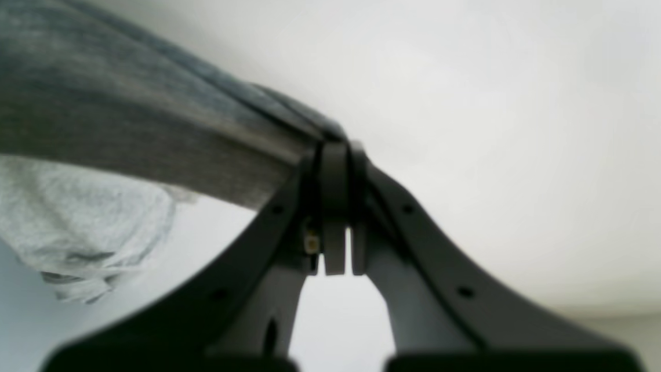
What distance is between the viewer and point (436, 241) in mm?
71

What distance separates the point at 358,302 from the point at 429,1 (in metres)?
0.47

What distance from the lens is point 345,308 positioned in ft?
1.78

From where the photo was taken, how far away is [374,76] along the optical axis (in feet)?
1.70

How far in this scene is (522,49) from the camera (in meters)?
0.42

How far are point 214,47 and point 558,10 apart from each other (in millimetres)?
516

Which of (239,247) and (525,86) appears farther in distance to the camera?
(525,86)

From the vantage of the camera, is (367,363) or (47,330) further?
(367,363)

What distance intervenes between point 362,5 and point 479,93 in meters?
0.23

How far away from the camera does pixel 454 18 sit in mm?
411

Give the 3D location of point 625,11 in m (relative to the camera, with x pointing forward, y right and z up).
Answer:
(0.352, 0.350, 0.207)

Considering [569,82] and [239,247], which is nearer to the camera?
[239,247]

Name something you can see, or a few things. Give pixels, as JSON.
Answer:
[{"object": "t-shirt", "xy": [116, 127]}]

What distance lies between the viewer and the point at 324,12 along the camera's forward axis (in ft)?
1.48

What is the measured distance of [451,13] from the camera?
40.7cm

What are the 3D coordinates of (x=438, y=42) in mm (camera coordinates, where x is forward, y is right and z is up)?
(443, 154, 205)

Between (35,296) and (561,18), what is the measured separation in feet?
2.32

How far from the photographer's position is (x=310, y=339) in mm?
499
